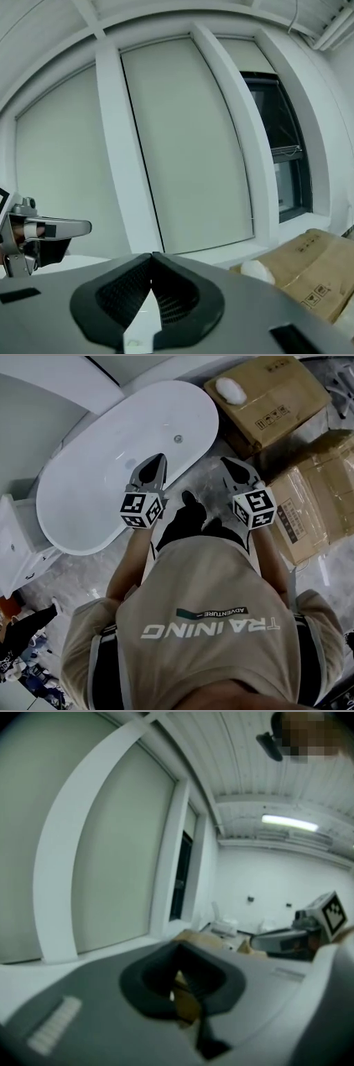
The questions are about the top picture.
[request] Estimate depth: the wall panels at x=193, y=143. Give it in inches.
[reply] 39.4 inches
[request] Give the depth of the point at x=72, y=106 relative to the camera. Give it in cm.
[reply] 96.3 centimetres
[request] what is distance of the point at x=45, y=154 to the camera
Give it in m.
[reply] 0.931 metres
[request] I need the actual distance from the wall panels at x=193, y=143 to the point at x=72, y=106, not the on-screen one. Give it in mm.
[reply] 1271 millimetres
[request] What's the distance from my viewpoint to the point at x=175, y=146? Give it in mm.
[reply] 995 millimetres
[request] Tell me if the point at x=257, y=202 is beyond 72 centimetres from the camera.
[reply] yes
